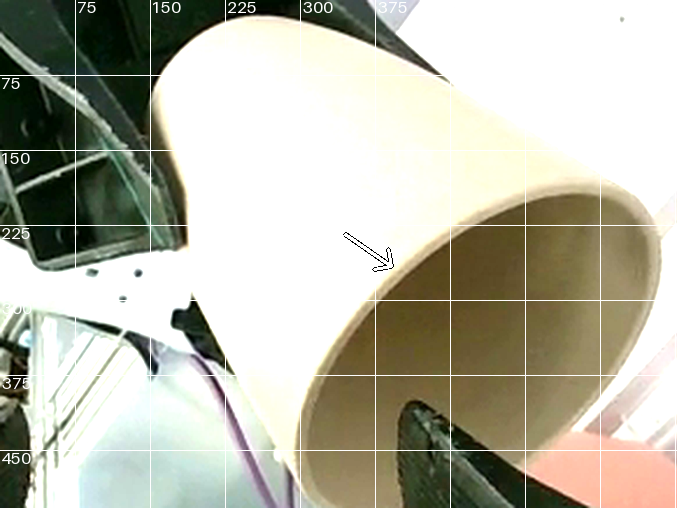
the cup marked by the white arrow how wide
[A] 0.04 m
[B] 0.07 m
[B]
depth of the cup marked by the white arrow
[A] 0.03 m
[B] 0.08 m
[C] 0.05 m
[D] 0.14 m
[D]
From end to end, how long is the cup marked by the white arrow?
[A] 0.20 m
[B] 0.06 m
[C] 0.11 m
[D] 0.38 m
[C]
